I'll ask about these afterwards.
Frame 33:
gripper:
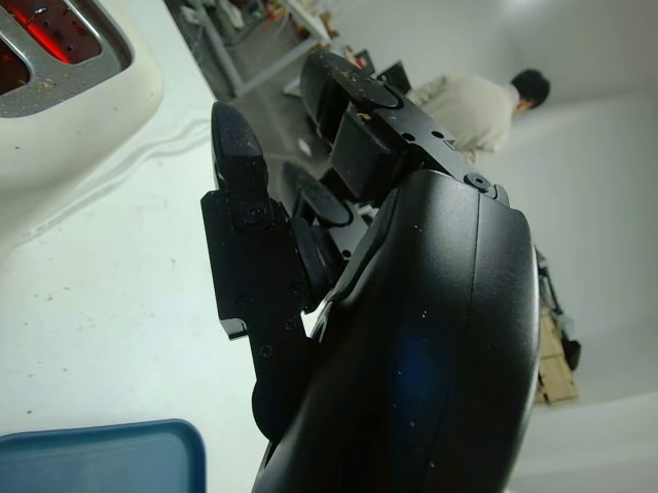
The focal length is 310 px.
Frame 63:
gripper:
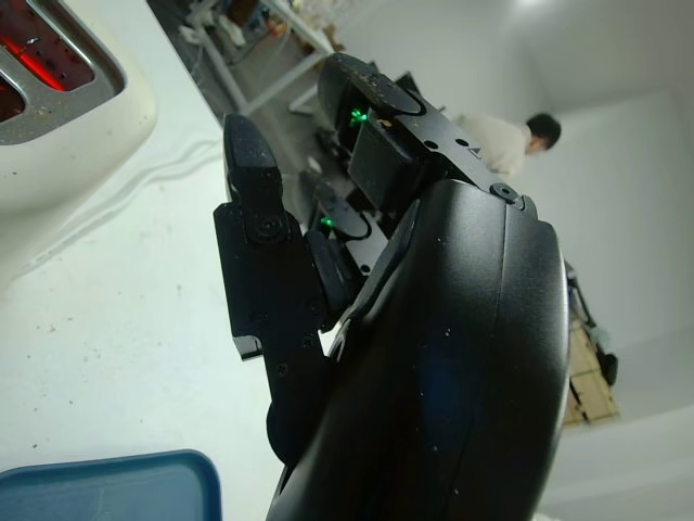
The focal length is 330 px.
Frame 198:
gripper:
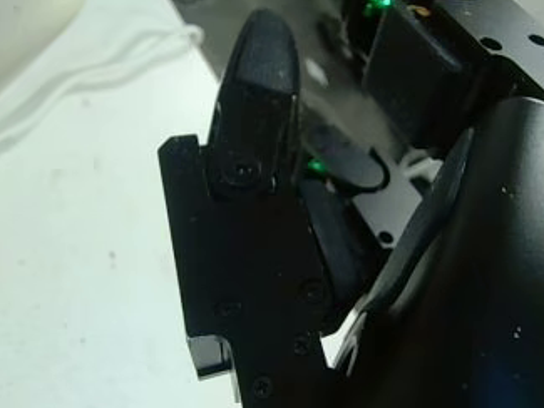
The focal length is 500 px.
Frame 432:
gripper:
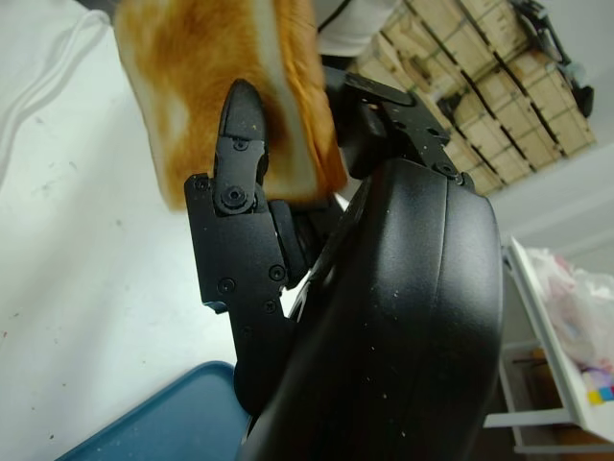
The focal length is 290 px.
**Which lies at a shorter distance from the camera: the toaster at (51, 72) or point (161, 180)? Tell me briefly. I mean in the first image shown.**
Should be the toaster at (51, 72).

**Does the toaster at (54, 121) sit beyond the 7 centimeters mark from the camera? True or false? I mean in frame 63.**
true

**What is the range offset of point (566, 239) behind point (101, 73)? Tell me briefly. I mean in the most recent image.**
307 centimeters more distance.

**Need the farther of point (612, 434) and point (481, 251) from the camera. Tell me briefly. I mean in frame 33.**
Point (612, 434), I'd say.

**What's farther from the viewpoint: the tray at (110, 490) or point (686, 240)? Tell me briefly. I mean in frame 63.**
Probably point (686, 240).

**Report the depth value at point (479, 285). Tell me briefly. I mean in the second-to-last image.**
6 centimeters or so.

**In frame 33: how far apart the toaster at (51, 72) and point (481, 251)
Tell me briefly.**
Somewhere around 14 centimeters.

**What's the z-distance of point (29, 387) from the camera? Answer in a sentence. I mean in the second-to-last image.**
That's 27 centimeters.

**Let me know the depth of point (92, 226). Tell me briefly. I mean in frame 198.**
34 centimeters.

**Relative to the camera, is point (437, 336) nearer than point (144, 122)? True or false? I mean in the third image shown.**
true

